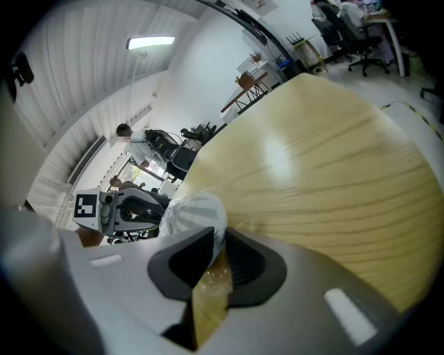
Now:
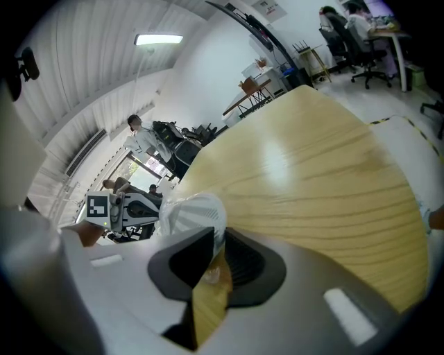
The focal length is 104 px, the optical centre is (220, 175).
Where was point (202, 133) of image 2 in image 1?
[201, 132]
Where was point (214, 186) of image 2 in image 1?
[214, 185]
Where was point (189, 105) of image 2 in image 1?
[186, 105]
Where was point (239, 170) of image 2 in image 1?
[239, 166]
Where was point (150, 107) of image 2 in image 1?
[147, 111]
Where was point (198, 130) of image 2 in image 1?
[197, 129]
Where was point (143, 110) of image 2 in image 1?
[141, 114]
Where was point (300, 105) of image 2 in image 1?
[299, 93]
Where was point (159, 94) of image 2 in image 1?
[156, 97]
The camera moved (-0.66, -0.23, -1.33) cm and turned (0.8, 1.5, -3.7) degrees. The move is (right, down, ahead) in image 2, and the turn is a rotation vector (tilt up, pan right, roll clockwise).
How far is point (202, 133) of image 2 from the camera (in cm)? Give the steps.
Match in image 1: (201, 132)
Lens distortion: small
With the camera's turn undone = (201, 132) rotated by (-0.8, -1.5, 3.7) degrees = (201, 132)
Shift in x = 201 - 202 = -1 px, too small to triangulate
Depth by eye ≈ 308.5 cm
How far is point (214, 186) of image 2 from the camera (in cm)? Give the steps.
Match in image 1: (214, 185)
Lens distortion: small
With the camera's turn undone = (214, 185) rotated by (-0.8, -1.5, 3.7) degrees = (211, 186)
Shift in x = 211 - 214 = -3 px, too small to triangulate
Depth by eye ≈ 24.7 cm
